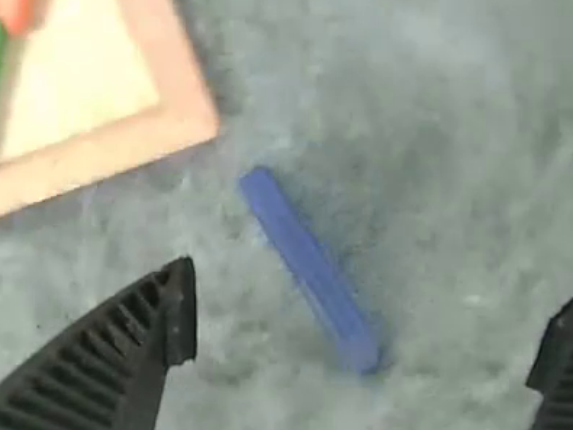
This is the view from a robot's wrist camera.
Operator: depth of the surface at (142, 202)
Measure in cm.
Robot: 16.6 centimetres
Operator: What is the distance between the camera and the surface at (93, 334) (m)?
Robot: 0.102 metres
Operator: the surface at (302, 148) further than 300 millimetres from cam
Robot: no
